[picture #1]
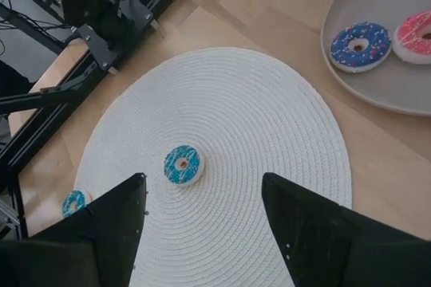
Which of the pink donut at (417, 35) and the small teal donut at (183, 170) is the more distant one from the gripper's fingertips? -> The pink donut.
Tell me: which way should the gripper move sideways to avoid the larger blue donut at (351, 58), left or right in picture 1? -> Left.
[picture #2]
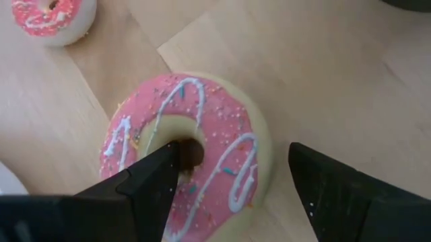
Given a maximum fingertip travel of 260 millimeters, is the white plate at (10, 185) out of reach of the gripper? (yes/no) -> No.
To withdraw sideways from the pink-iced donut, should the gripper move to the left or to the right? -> Right.
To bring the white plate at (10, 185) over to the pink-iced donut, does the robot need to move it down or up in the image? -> Up.
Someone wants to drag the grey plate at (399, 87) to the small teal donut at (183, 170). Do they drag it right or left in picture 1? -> Left.
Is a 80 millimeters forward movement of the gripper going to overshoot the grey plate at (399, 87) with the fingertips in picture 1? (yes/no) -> No.
